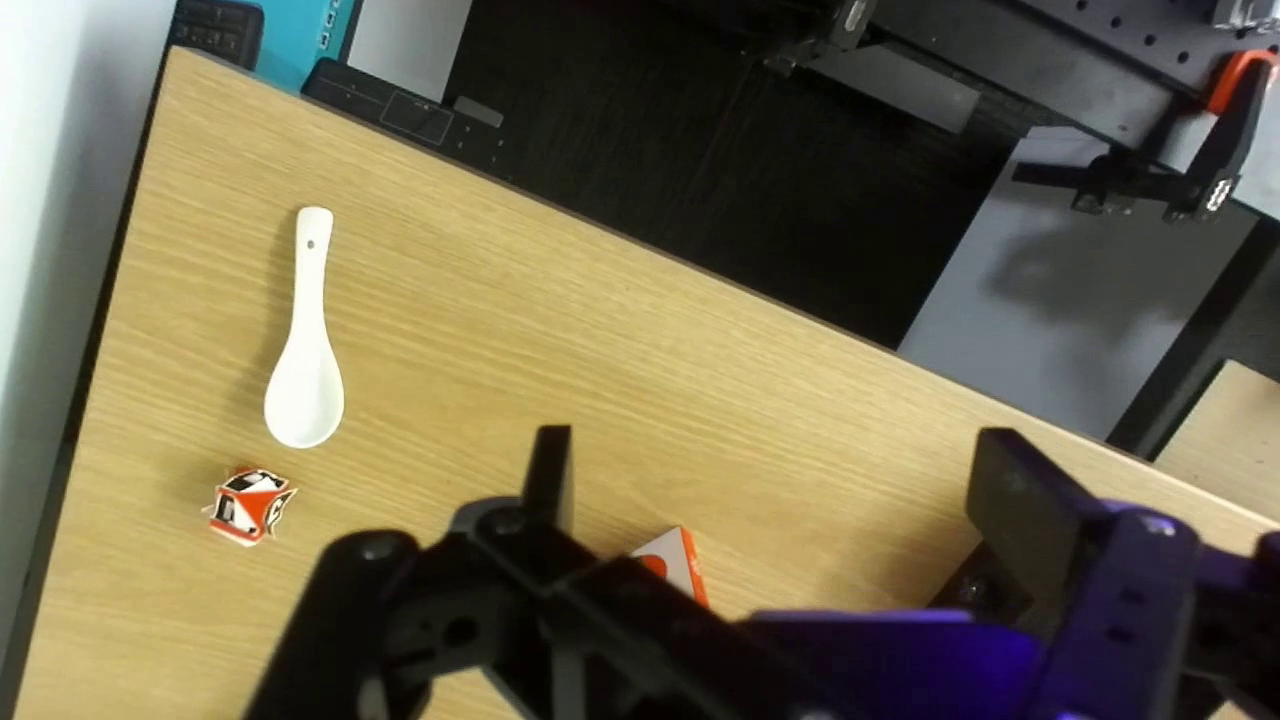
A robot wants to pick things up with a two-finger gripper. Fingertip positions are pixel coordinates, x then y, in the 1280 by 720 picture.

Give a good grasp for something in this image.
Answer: [[214, 466], [298, 523]]

